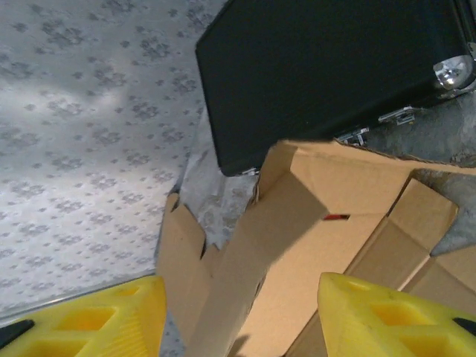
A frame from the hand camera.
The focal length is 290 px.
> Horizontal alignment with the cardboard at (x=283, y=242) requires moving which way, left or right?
Going by the photo, right.
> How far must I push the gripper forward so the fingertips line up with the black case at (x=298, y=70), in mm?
Roughly 217 millimetres.
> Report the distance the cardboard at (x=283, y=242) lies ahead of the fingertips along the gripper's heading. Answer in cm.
Approximately 7.6 centimetres.
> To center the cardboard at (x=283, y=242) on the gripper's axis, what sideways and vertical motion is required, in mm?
Shift 27 millimetres right and 40 millimetres down.
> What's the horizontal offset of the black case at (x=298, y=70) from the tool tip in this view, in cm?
About 5.5 centimetres right, I think.
